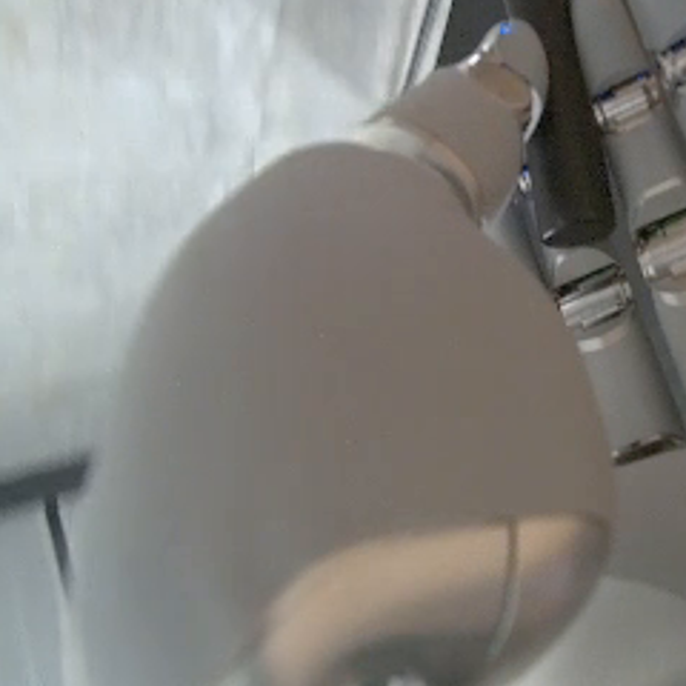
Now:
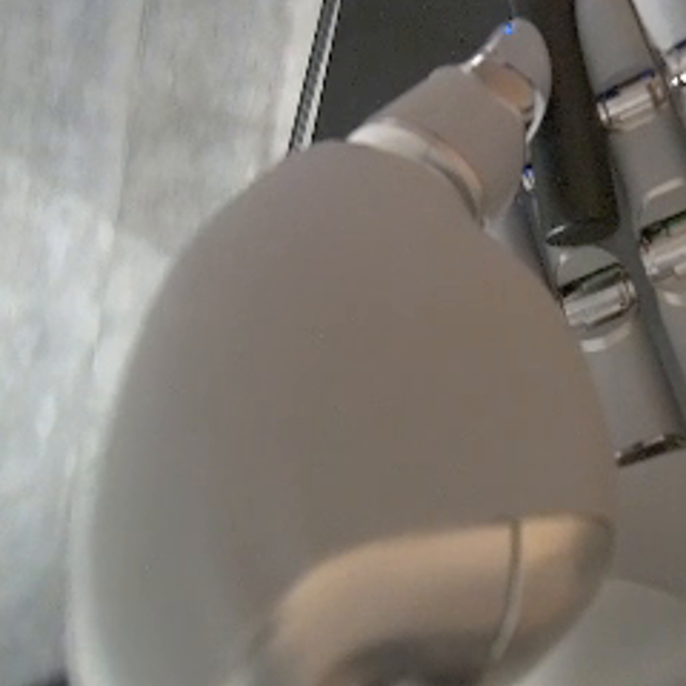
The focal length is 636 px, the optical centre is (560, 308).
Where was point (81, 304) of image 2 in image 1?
[245, 101]
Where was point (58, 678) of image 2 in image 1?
hidden
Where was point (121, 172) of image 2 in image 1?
out of view
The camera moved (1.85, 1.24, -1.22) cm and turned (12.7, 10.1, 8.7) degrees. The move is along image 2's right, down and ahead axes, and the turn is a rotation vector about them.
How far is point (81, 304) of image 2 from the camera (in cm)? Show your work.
Match in image 1: (245, 101)
Lens distortion: small, but non-square pixels can throw off triangulation
Depth by eye ≈ 95.2 cm
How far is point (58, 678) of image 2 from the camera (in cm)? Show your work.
Match in image 1: hidden, so can't triangulate
Depth by eye ≈ 120.5 cm
